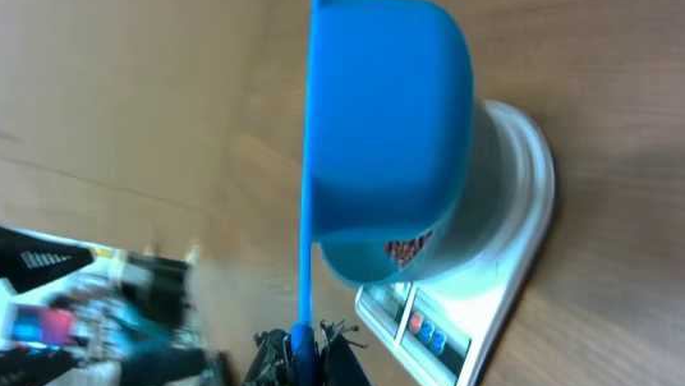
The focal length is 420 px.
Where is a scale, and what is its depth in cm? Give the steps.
Position in the image: (433, 316)
Edges: (402, 363), (545, 140)
Span in the image = √((545 - 402)² + (363 - 140)²) = 265 px
Real span ≈ 20.8 cm
Distance from the camera = focal length × real span / span in the image = 420 × 20.8 / 265 = 33.0 cm
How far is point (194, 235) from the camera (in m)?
1.125
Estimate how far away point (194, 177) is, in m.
1.075
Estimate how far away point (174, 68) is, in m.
0.976
